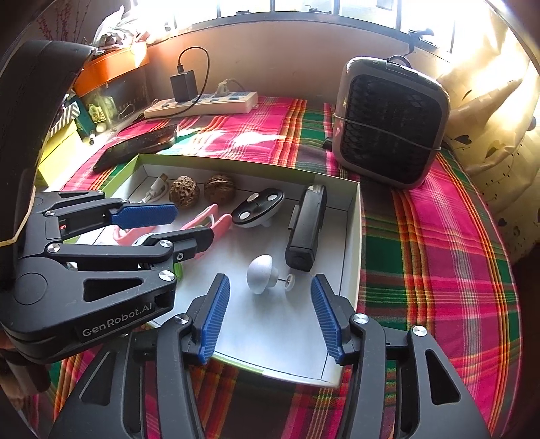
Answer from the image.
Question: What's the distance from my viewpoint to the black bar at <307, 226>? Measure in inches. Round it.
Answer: 5 inches

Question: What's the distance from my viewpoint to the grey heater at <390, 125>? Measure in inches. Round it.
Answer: 6 inches

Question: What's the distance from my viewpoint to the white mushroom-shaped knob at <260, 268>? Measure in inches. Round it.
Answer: 5 inches

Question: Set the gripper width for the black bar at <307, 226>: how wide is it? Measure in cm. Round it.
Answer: 2 centimetres

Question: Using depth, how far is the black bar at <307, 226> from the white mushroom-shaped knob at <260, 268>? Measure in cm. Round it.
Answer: 4 centimetres

